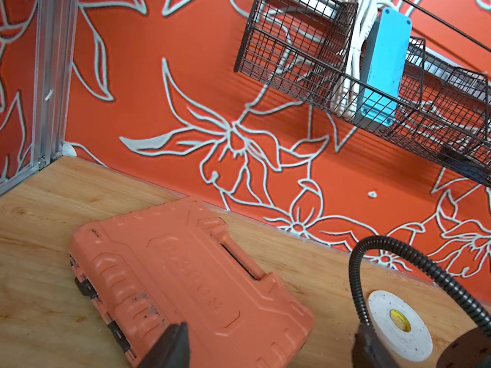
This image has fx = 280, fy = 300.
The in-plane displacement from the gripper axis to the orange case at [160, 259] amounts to 138 millimeters to the left and 150 millimeters down.
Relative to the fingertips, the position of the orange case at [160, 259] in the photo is higher.
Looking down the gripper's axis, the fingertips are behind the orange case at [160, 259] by 204 millimeters.
